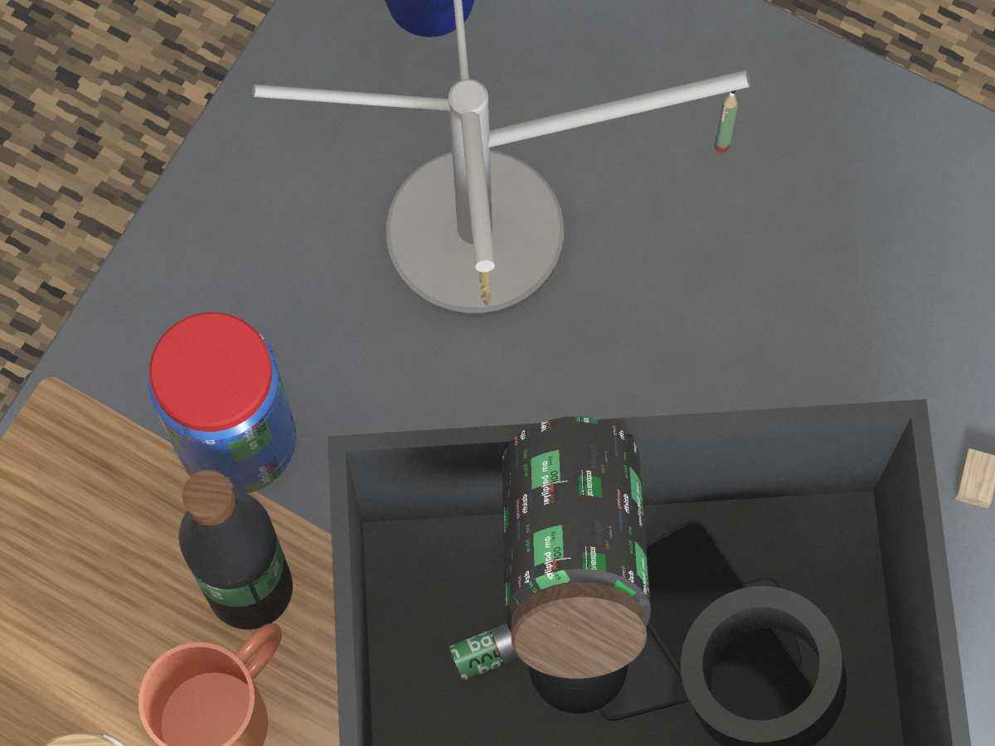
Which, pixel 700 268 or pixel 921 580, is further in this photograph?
pixel 700 268

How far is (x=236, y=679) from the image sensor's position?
1587 mm

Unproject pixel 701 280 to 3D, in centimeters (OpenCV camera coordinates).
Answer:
(14.7, -6.7, 168.4)

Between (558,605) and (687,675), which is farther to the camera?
(687,675)

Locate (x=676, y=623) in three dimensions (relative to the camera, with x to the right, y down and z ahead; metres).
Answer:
(0.121, 0.170, 1.579)

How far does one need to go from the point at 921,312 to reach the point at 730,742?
36.3 centimetres

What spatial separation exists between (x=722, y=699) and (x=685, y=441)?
0.624 ft

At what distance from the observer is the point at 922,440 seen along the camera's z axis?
146.4 centimetres

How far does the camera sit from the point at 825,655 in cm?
150.1

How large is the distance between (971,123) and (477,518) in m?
0.475

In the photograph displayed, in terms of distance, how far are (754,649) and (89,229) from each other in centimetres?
111.5

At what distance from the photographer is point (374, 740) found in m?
1.573

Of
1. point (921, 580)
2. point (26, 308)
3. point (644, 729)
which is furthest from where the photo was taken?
point (26, 308)

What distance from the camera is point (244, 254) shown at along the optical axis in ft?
5.558

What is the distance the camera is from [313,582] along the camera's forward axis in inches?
63.49

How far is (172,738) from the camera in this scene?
1.574m

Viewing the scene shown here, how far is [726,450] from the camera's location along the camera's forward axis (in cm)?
151.4
